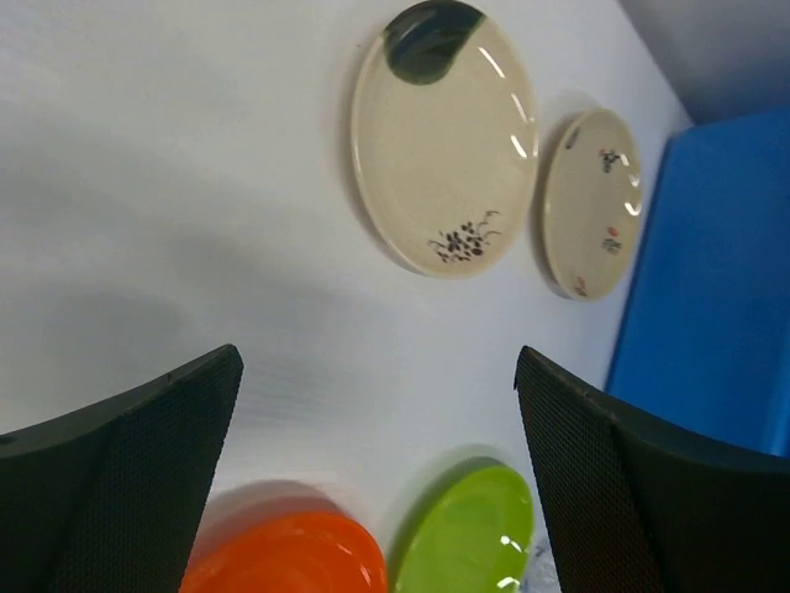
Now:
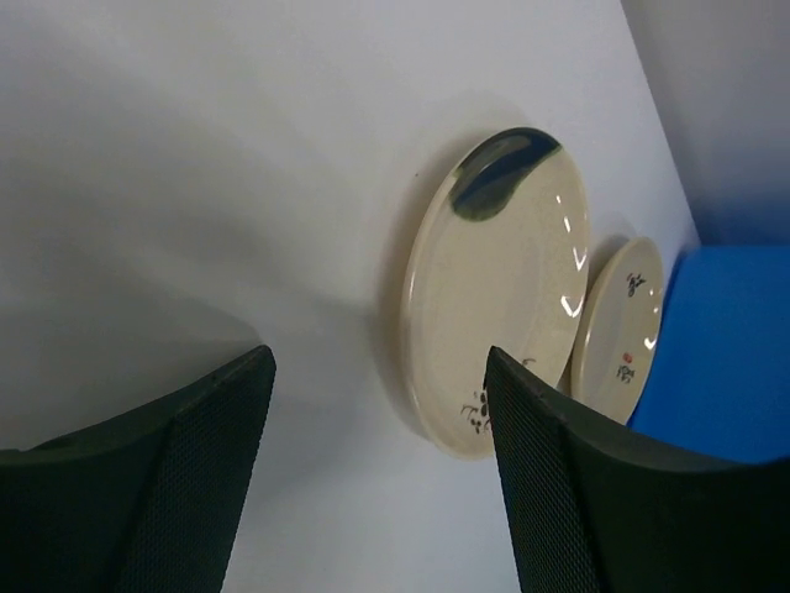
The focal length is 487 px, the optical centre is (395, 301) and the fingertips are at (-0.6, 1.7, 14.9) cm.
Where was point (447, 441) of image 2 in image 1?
[419, 263]
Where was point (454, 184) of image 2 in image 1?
[383, 44]
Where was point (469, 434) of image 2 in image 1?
[438, 262]
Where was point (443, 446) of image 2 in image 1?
[416, 266]
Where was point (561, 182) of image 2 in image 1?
[497, 52]
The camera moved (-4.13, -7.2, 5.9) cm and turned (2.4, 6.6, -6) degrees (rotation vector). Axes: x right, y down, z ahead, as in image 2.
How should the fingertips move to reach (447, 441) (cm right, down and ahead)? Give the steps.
Same point in image 1: (419, 263)
Lens distortion: small
With the camera's turn undone = (419, 263) rotated by (-2.4, -6.6, 6) degrees = (366, 283)
Shift in y = 283 - 441 = -158 px
Pixels from centre = 283 - 301 = -18 px
Depth = (focal length × move down - pixels from centre × move ahead) / shift = (487 × (-7.2) - (-18) × 5.9) / (-158) = (-3506.4 - (-106.2)) / (-158) = -3400.2 / (-158) = 21.5 cm
Right of the camera = (x - centre x) × depth / focal length = (447 - 395) × 21.5 / 487 = 2.3 cm
Down from the camera = (y - centre y) × depth / focal length = (441 - 301) × 21.5 / 487 = 6.2 cm
From the fingertips = (right, down, depth) - fingertips = (2.3, 6.2, 21.5) - (-0.6, 1.7, 14.9) = (2.9, 4.5, 6.6) cm
If I closed now, would that point be between the fingertips? no
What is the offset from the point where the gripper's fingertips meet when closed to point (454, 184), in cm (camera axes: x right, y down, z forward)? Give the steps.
Same point in image 1: (383, 44)
Lens distortion: small
With the camera's turn undone = (383, 44) rotated by (-2.4, -6.6, 6) degrees = (353, 65)
Shift in y = 65 - 184 = -119 px
Pixels from centre = 65 - 301 = -236 px
Depth = (focal length × move down - pixels from centre × move ahead) / shift = (487 × (-7.2) - (-236) × 5.9) / (-119) = (-3506.4 - (-1392.4)) / (-119) = -2114 / (-119) = 17.8 cm
Right of the camera = (x - centre x) × depth / focal length = (454 - 395) × 17.8 / 487 = 2.2 cm
Down from the camera = (y - centre y) × depth / focal length = (184 - 301) × 17.8 / 487 = -4.3 cm
From the fingertips = (right, down, depth) - fingertips = (2.2, -4.3, 17.8) - (-0.6, 1.7, 14.9) = (2.8, -6.0, 2.9) cm
If I closed now, would that point be between the fingertips? no
